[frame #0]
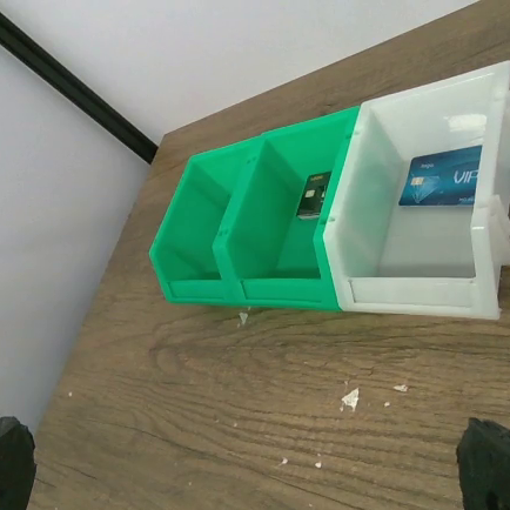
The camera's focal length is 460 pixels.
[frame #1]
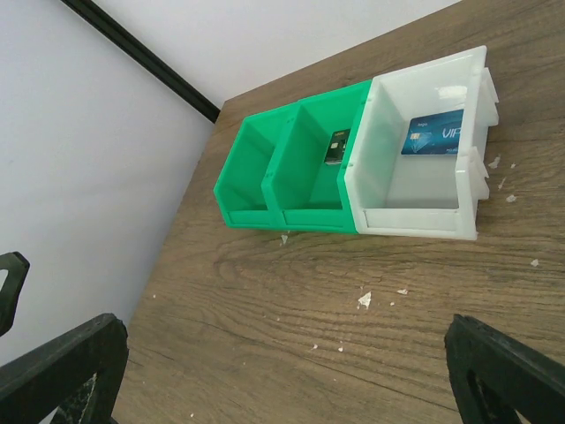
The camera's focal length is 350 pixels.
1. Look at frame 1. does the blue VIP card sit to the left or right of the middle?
Right.
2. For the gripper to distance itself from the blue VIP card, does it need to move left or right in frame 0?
Left.
